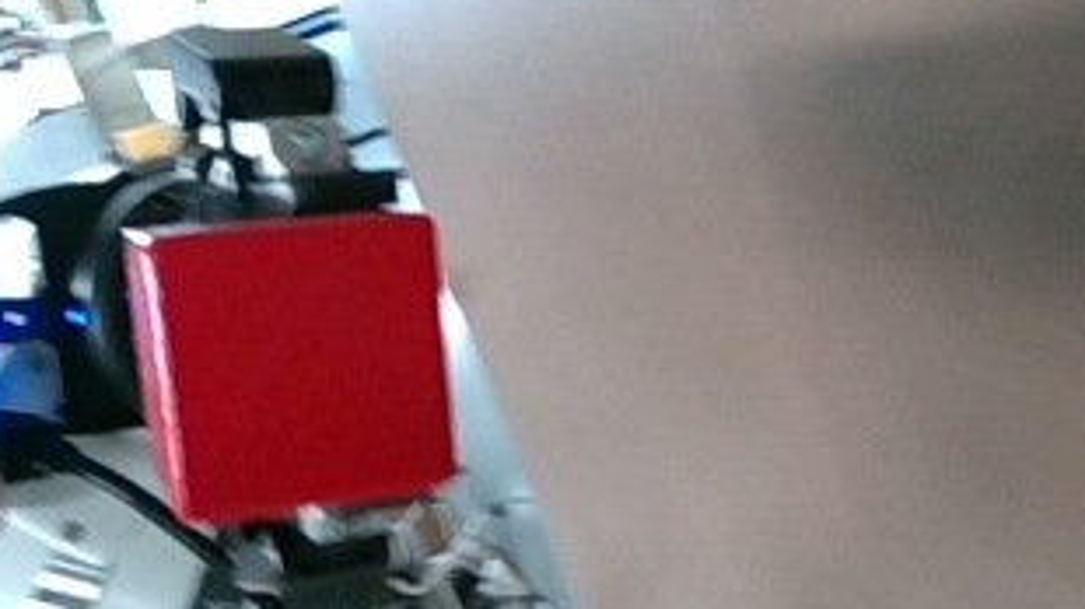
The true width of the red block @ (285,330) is 2.5 inches.
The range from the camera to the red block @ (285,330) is 11.3 inches.
